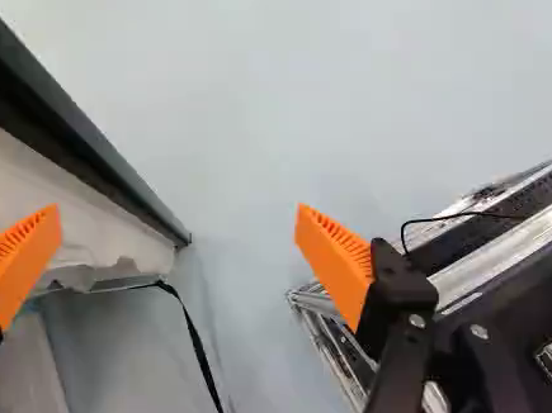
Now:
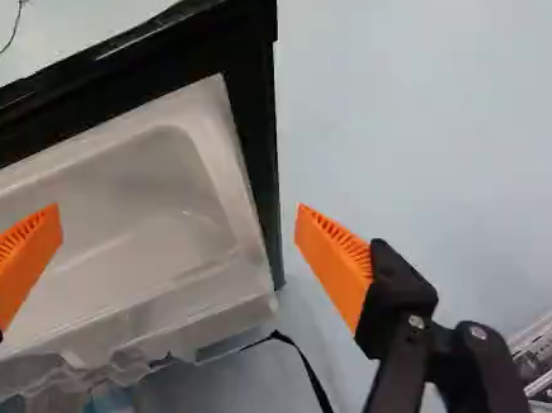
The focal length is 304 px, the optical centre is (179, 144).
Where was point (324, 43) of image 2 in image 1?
out of view
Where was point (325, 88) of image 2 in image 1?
[252, 37]
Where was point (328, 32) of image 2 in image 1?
out of view
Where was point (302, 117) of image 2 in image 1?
[227, 64]
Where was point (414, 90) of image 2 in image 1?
[329, 46]
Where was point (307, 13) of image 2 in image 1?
out of view
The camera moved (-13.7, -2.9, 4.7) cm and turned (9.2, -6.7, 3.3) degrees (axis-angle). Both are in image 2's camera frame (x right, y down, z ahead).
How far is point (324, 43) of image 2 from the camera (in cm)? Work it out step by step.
Match in image 1: out of view, so can't triangulate
Depth ~ 119.4 cm
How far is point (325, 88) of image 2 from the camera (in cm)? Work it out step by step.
Match in image 1: (252, 37)
Lens distortion: small
With the camera's turn undone = (252, 37) rotated by (-9.2, 6.7, -3.3) degrees = (282, 82)
Parallax in x = 282 - 325 = -43 px
Pixels from centre = 282 - 179 = 103 px
Depth = (focal length * move right - pixels from centre * move ahead) / parallax = (304 * (-13.7) - 103 * 4.7) / (-43) = (-4164.8 - 484.1) / (-43) = -4648.9 / (-43) = 108.1 cm
